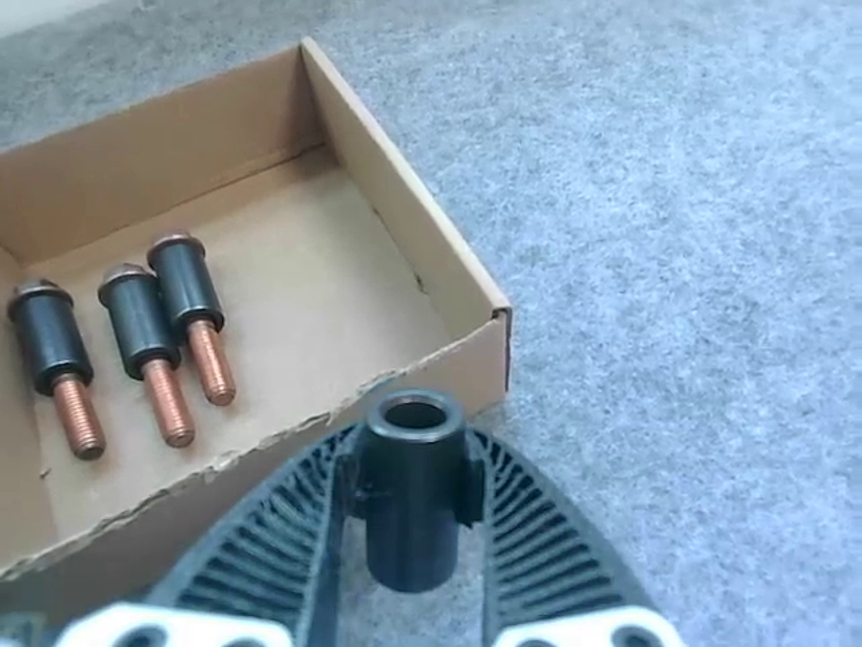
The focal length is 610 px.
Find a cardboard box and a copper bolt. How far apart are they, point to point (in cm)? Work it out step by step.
Cardboard box: pixel (352, 286), depth ~ 23.2 cm
Copper bolt: pixel (175, 421), depth ~ 19.5 cm
Offset in the image plane ~ 6.8 cm
Depth offset = 23.2 - 19.5 = 3.7 cm
Total distance = sqrt(offset in the image plane**2 + depth offset**2) = sqrt(6.8**2 + 3.7**2) = 7.7 cm
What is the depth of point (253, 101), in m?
0.245
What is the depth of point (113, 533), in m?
0.142
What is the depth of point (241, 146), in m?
0.257
